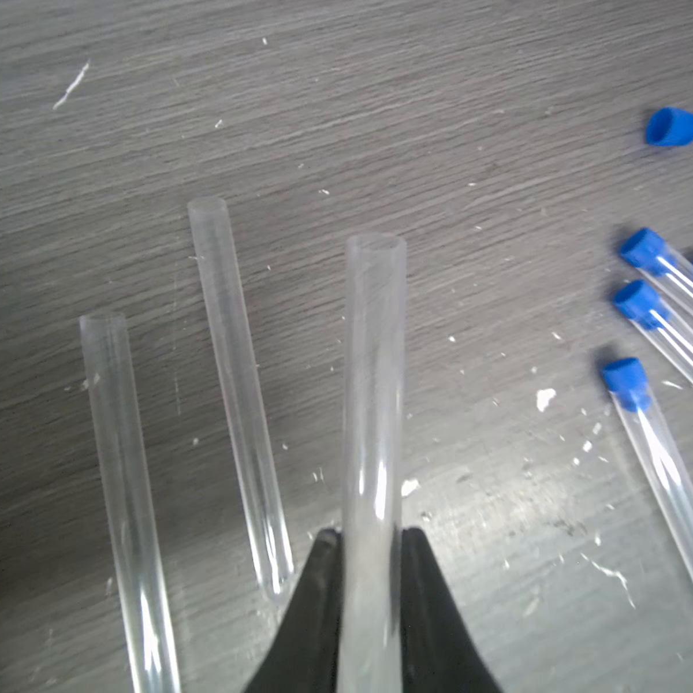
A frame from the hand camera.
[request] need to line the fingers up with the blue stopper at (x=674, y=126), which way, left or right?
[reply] Hmm, right.
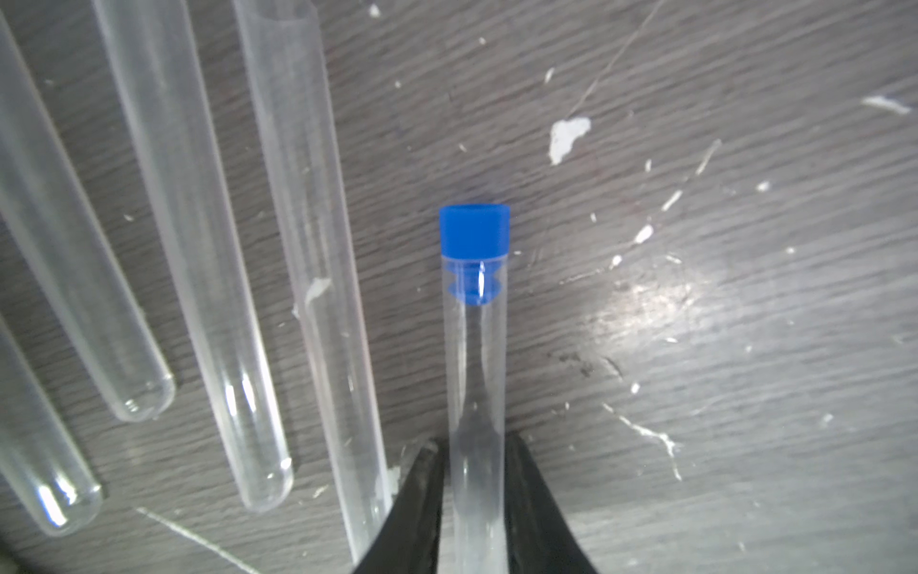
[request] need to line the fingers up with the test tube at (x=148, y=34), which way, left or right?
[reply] Hmm, left.
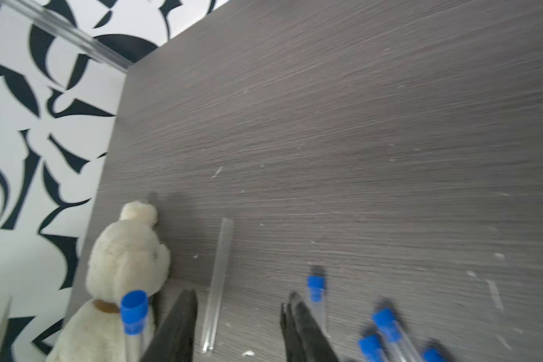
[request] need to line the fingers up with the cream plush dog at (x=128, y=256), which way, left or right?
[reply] Hmm, left.
